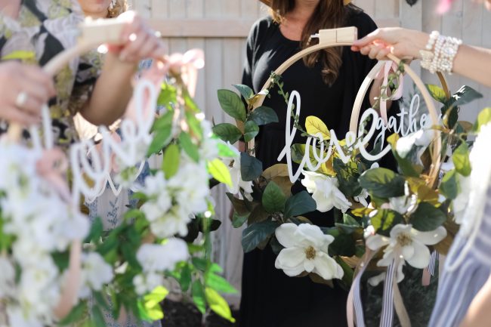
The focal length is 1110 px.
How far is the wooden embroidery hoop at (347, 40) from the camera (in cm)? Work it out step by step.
Edge pixels: (252, 108), (437, 109)
True span: about 31.5 cm
Span in pixels = sqrt((437 - 252)^2 + (109 - 108)^2) = 185 px
Depth = focal length * true span / span in pixels = 1110 * 31.5 / 185 = 189.0 cm
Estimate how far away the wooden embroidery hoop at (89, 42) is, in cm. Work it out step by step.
Edge pixels: (111, 18), (58, 318)
True span: about 37.8 cm
Span in pixels = sqrt((111 - 58)^2 + (318 - 18)^2) = 305 px
Depth = focal length * true span / span in pixels = 1110 * 37.8 / 305 = 137.6 cm
